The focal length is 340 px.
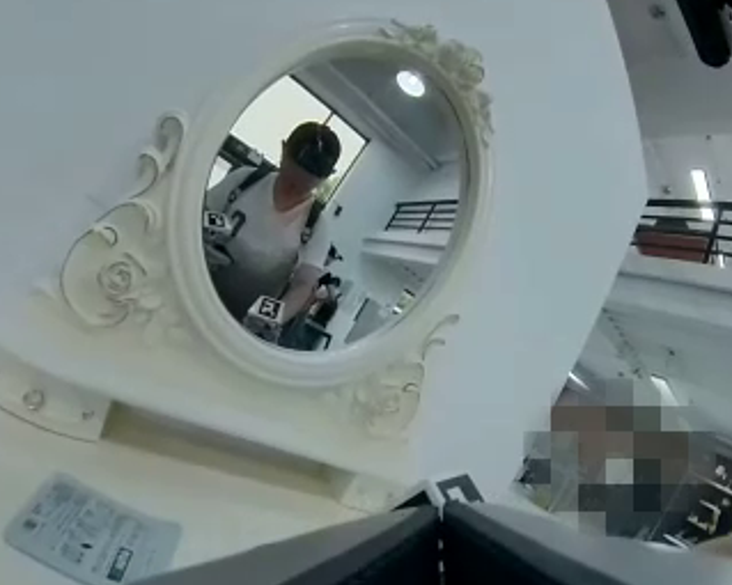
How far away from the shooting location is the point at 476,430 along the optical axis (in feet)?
2.70

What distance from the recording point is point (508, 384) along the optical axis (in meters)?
0.85

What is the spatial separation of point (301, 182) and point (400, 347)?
1.155 feet

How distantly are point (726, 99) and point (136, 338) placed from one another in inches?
205.35

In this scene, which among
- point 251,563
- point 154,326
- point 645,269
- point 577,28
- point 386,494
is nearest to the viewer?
point 251,563

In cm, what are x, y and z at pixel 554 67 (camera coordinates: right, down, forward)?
(44.1, -58.5, 72.1)

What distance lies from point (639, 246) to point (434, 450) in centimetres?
325.1

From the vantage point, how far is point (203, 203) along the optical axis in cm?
50.4

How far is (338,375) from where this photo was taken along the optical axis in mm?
623

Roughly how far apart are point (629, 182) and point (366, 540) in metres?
1.36

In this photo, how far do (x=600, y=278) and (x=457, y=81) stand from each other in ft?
2.58

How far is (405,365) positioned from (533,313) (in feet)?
1.33

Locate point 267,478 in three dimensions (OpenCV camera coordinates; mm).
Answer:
(-173, 301, 530)

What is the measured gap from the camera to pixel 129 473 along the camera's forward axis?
0.37m

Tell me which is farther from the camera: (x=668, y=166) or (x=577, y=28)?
(x=668, y=166)

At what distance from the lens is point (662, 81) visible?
2.96 metres

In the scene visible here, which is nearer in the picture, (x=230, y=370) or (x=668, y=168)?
(x=230, y=370)

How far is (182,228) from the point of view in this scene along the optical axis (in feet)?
1.59

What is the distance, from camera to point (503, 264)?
756mm

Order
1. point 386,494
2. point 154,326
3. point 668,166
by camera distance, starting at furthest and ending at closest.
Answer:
point 668,166
point 386,494
point 154,326

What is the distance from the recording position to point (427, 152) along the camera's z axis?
2.175 ft

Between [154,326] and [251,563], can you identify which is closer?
[251,563]

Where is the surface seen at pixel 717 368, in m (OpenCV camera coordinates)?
(3.515, 0.691, 2.350)
